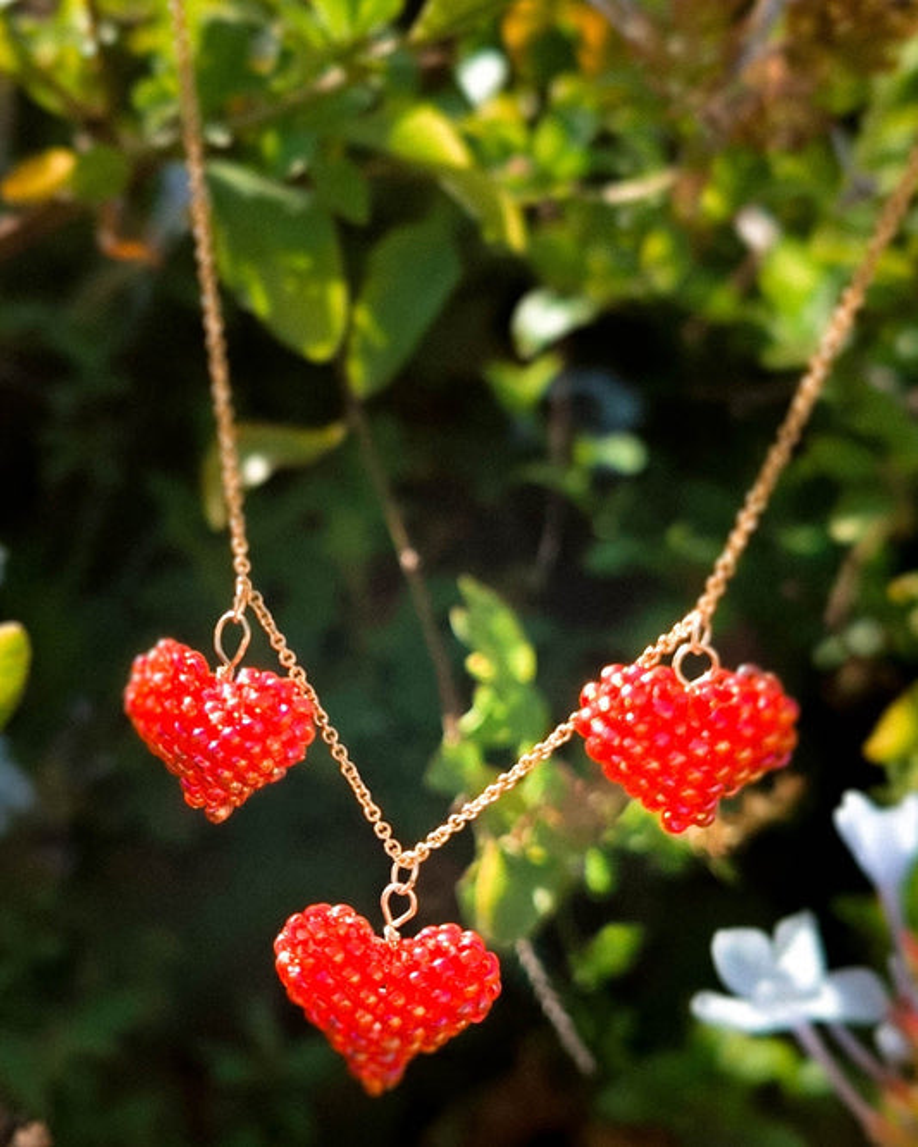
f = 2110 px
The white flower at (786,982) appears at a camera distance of 21.6 cm.
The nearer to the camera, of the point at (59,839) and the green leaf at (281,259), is the green leaf at (281,259).
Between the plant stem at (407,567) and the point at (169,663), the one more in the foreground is the point at (169,663).
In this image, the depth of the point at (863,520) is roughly 24.0 cm.
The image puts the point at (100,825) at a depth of 27.1 cm.
